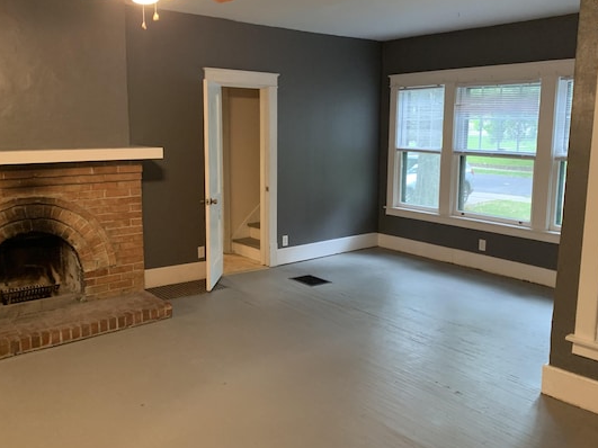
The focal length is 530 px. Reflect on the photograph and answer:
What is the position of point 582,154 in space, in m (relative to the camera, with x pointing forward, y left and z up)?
(2.84, -1.53, 0.37)

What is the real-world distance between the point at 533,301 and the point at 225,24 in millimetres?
3904

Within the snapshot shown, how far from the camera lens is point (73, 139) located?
414 centimetres

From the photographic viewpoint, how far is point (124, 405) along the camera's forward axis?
294cm

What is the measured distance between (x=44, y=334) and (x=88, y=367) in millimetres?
509

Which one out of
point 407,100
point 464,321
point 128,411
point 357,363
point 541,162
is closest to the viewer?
point 128,411

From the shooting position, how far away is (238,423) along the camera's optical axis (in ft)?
9.11

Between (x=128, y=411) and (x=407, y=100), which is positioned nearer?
(x=128, y=411)

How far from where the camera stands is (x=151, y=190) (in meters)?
4.86

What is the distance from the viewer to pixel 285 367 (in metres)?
3.42

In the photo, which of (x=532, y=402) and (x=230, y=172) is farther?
(x=230, y=172)

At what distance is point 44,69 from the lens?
3984mm

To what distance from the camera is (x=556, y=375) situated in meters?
3.05

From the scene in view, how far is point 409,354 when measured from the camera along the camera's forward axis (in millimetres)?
3636

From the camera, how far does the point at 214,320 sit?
13.8 feet

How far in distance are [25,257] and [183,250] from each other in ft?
4.58

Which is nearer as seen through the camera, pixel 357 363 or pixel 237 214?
pixel 357 363

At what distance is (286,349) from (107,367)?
1.18 metres

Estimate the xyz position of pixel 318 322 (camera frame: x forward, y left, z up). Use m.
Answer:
(4.21, -0.15, -0.78)

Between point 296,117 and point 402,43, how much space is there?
167 cm

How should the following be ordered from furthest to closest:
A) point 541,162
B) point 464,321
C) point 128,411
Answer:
1. point 541,162
2. point 464,321
3. point 128,411

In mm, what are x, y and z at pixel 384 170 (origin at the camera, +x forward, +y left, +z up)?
(6760, -1101, 689)

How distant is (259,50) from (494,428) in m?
4.17
